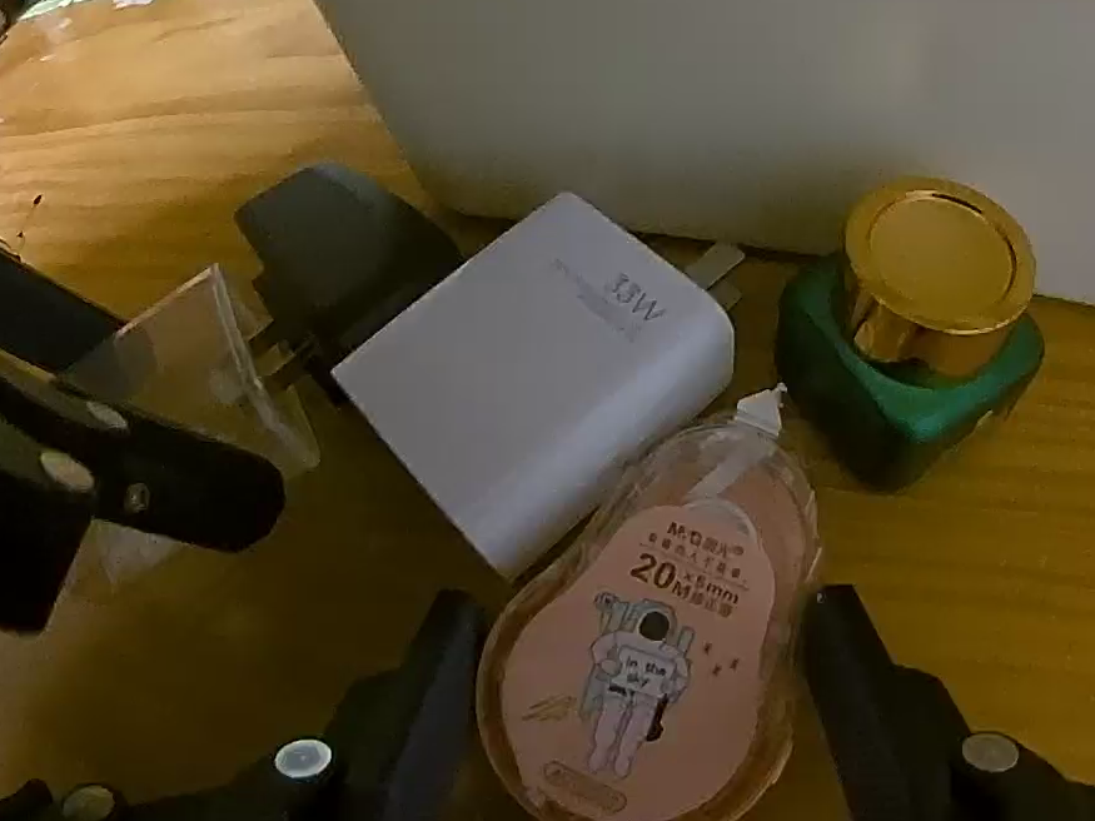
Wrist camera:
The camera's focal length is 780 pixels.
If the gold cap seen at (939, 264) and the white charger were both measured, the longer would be the white charger.
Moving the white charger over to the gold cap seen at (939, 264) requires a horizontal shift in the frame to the right.
